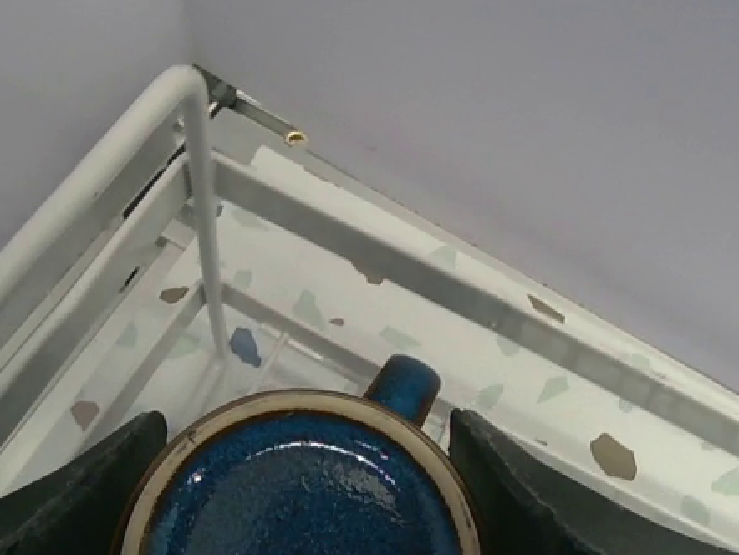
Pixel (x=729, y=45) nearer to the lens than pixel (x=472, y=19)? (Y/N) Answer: Y
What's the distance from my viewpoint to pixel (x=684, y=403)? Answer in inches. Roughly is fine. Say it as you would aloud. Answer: Ten inches
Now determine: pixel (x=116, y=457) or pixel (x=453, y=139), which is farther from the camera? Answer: Pixel (x=453, y=139)
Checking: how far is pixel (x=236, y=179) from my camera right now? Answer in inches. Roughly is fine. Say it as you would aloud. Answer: Ten inches
